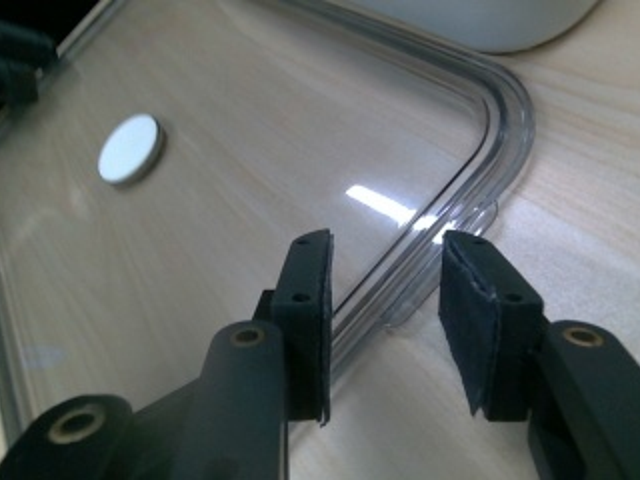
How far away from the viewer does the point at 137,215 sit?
0.189m

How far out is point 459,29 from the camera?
128 millimetres

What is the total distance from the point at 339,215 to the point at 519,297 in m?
0.075

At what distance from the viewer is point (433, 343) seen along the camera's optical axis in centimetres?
10.7

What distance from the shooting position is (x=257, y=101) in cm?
18.0

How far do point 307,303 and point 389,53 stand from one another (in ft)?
0.376

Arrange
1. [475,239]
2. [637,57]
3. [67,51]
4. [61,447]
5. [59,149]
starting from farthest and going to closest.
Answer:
[67,51], [59,149], [637,57], [475,239], [61,447]

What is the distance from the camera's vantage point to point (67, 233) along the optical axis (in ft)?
0.689

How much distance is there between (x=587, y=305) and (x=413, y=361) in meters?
0.042

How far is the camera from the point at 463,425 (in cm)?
9.6

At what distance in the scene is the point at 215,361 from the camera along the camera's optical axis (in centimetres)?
6.4

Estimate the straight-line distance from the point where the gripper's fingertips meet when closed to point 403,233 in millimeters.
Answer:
15

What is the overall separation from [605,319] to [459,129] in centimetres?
6.5

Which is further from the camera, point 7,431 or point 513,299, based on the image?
point 7,431

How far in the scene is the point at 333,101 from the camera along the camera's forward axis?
0.157 m

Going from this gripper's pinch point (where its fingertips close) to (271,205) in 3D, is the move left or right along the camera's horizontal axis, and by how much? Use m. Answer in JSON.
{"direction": "left", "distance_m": 0.033}

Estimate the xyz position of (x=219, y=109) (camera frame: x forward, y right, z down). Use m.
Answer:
(0.191, -0.043, -0.057)

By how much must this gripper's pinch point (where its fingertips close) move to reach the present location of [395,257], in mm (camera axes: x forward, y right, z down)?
(7, 4, -1)

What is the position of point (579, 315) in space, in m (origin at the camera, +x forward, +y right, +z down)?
(0.093, 0.058, 0.017)

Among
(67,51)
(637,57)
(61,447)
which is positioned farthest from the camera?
(67,51)

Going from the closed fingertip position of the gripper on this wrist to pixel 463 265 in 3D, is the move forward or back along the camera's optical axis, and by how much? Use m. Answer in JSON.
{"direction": "back", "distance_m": 0.031}

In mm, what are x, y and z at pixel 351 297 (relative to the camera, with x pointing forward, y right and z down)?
(121, 9, 16)

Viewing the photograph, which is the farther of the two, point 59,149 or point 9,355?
point 59,149

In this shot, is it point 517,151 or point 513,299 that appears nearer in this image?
point 513,299

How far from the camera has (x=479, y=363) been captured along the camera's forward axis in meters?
0.073

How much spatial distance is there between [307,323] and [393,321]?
1.87 inches

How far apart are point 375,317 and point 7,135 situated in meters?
0.297
